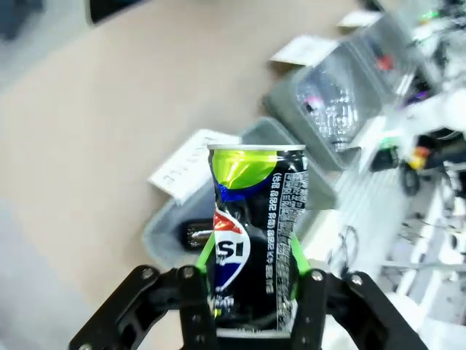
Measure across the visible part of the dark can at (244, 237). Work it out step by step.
Real size ~ 3.8 cm
Edge pixels: (214, 237), (293, 238)
Apparent size = sqrt((293 - 214)**2 + (238 - 237)**2) = 79 px
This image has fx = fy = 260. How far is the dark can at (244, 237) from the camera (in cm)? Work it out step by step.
Distance = focal length * real size / apparent size = 260 * 3.8 / 79 = 12.5 cm
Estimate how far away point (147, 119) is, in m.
0.459
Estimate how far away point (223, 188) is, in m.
0.120
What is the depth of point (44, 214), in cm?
33.1
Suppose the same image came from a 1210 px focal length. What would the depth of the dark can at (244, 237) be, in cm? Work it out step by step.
Distance = focal length * real size / apparent size = 1210 * 3.8 / 79 = 58.2 cm
